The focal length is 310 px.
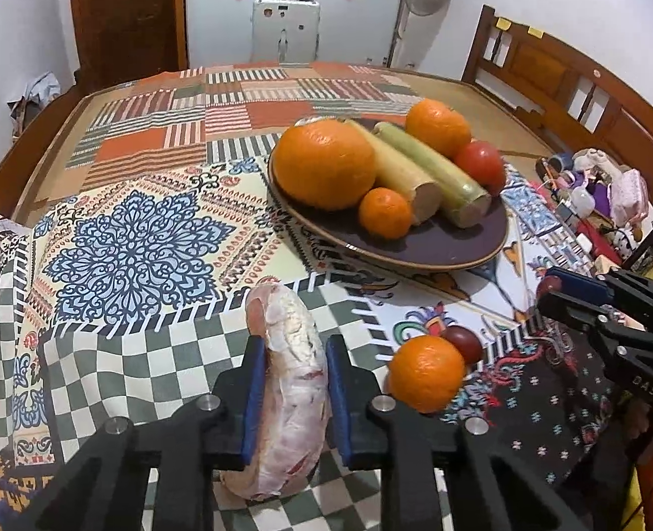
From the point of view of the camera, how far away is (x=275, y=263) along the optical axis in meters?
0.189

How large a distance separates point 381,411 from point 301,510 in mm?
75

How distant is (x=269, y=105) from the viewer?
750 millimetres

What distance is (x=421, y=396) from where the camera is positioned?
0.121 meters

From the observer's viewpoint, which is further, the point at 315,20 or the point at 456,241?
the point at 315,20

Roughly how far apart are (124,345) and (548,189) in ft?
3.419

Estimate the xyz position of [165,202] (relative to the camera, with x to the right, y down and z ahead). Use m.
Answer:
(-0.126, -0.050, 0.214)

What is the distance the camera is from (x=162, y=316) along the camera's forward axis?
154 mm

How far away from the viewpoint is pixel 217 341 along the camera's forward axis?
151 mm

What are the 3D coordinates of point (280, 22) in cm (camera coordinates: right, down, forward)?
(-20.8, -129.1, 123.9)

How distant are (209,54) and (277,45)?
531 mm

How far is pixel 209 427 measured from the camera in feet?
0.228

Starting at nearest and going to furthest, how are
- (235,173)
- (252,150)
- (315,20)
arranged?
(235,173)
(252,150)
(315,20)

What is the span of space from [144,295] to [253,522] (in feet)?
0.457

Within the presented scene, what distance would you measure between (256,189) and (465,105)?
1.232m

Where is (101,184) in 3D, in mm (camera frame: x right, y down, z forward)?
(-447, -165, 480)

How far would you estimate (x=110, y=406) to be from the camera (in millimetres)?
106

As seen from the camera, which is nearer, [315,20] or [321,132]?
[321,132]

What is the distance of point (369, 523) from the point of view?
0.328ft

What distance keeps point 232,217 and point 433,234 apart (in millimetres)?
144

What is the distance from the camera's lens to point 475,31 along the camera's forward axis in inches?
47.46

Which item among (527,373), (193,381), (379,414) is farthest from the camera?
(527,373)

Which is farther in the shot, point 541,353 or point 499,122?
point 499,122
